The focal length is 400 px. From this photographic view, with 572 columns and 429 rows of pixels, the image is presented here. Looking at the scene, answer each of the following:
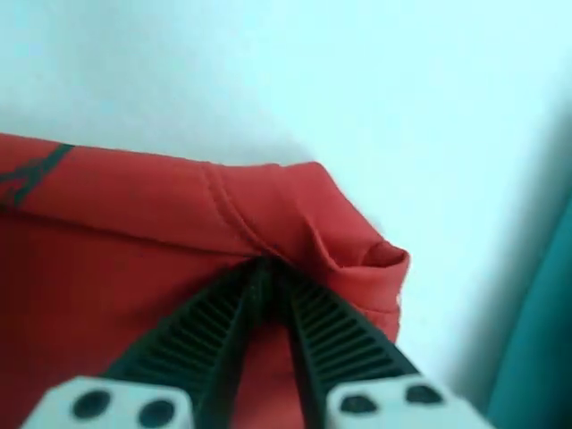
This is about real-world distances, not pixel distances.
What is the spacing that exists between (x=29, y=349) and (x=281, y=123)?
101 millimetres

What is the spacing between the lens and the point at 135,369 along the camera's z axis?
83mm

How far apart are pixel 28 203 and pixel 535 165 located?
14.8 cm

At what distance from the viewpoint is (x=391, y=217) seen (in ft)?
0.403

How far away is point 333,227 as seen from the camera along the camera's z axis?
0.118 metres

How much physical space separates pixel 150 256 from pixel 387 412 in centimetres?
8.0

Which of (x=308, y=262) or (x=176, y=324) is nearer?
(x=176, y=324)

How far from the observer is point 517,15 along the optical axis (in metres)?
0.118

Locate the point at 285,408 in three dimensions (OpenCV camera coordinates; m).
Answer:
(-0.003, 0.061, 0.128)

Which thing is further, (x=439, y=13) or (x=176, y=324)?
(x=439, y=13)

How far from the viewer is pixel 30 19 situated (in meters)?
0.112

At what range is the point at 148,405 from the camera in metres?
0.071

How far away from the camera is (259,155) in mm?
119

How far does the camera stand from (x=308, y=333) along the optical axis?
9.6 cm

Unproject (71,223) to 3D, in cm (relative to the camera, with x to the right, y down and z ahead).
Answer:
(-6.4, 0.3, 11.5)

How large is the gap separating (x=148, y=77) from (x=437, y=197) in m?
0.092

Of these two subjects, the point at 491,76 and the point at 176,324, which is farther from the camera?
the point at 491,76

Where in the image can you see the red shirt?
(135, 232)
